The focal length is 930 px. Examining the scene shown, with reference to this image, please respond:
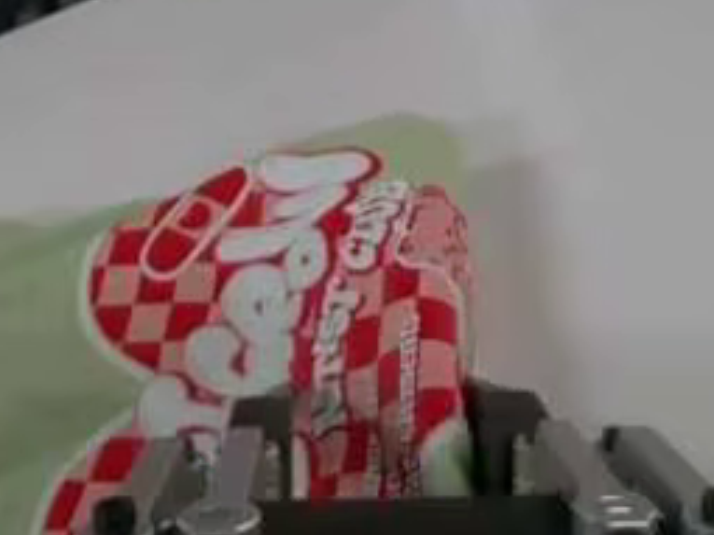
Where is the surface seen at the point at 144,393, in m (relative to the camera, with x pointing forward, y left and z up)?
(0.267, 0.060, -0.035)

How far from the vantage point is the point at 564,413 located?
9.01 inches

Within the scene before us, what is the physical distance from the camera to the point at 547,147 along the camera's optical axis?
299 mm

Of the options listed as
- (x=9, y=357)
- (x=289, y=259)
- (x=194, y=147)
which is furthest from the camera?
(x=194, y=147)

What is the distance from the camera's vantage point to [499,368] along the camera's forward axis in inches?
9.68

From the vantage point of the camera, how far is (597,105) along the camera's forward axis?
0.994 feet

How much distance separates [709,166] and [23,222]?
0.893 ft

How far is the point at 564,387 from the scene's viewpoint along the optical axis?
234 mm

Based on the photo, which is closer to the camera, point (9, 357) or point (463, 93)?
point (9, 357)

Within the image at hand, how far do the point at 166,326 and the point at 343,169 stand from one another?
0.070m

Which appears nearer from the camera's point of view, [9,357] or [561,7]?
[9,357]

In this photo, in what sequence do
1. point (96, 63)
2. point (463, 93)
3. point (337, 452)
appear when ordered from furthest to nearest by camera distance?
point (96, 63), point (463, 93), point (337, 452)

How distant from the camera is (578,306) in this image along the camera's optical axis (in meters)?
0.249

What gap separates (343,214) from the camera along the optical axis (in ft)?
0.875

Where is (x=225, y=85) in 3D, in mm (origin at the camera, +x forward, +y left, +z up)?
(411, 58, 81)

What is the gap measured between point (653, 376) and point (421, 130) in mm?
135

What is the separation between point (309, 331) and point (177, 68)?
0.232 meters

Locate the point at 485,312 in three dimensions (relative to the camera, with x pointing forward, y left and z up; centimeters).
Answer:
(26.0, -3.6, -1.2)

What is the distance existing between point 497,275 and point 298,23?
0.206m

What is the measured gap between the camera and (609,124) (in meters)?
0.294

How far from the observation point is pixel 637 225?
10.24 inches

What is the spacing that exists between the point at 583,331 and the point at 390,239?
5.6 cm

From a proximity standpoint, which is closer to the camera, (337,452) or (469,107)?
(337,452)
